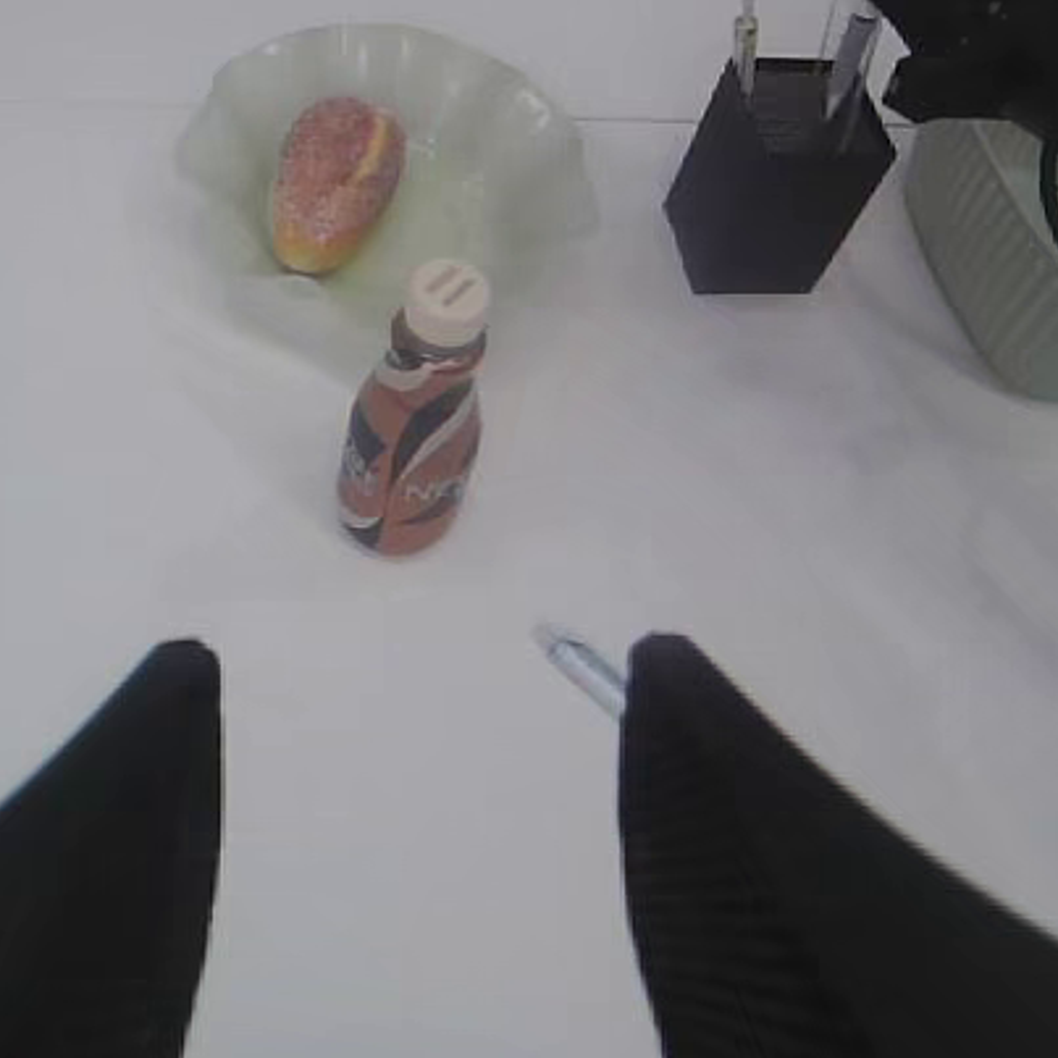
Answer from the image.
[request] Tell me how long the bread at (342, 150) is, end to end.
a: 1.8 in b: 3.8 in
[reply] b
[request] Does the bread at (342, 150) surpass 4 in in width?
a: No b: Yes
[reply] a
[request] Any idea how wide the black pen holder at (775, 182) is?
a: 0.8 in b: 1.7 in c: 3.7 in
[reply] c
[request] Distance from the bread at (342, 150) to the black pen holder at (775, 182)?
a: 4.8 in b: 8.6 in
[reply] b
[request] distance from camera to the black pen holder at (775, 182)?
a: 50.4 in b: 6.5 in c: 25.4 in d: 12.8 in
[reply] c
